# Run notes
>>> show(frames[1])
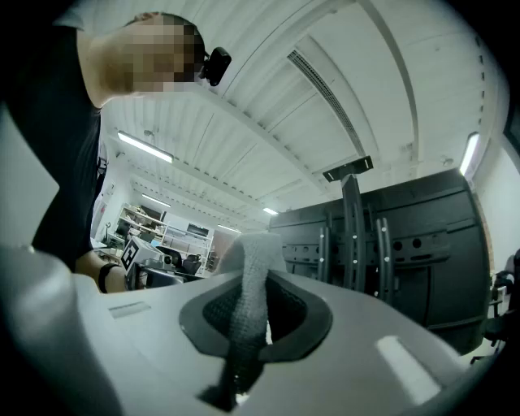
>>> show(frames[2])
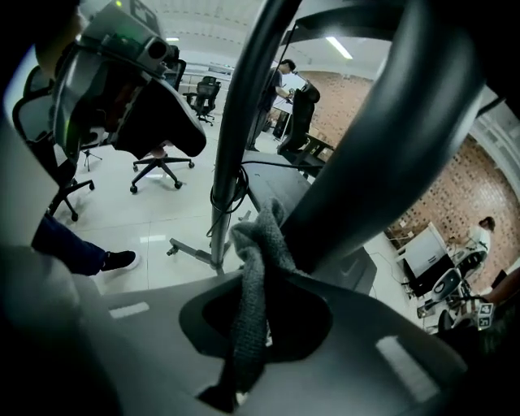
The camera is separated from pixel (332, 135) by 2.51m.
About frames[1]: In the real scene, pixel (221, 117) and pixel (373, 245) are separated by 1.97m, point to point.
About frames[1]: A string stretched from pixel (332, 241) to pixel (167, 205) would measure 5.20m.
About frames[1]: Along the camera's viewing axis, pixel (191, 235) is 4.93m out.
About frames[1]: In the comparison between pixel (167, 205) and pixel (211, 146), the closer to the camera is pixel (211, 146).
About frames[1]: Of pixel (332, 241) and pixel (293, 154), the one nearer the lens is pixel (332, 241).
